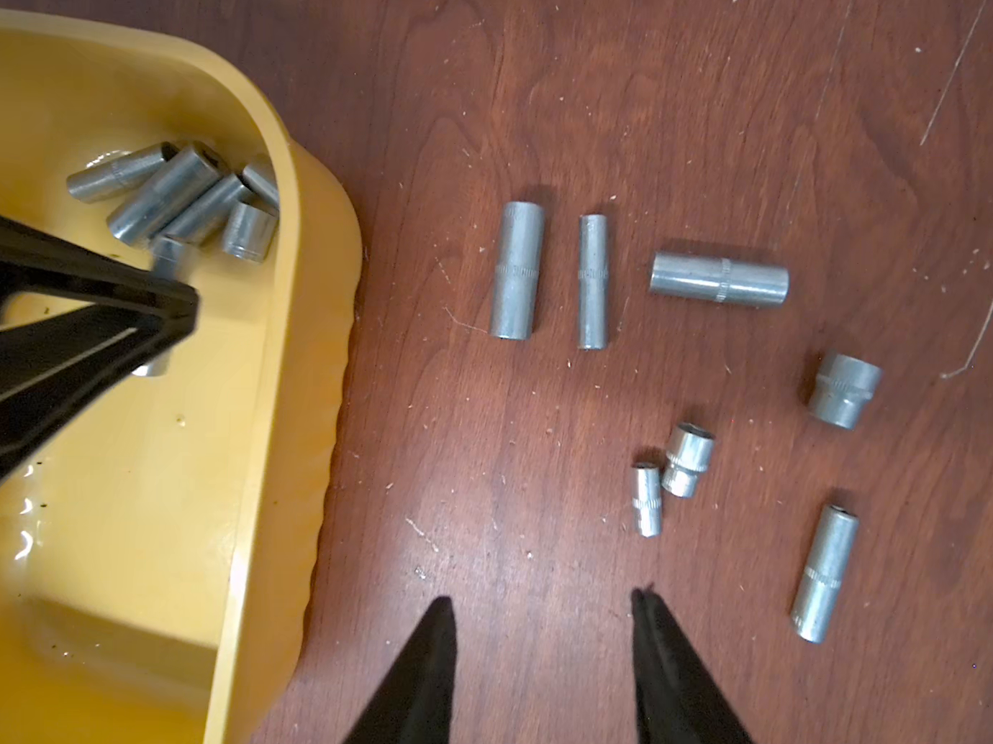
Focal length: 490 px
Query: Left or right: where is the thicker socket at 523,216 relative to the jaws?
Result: I'd say left.
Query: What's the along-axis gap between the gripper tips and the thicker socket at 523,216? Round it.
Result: Looks like 5 inches.
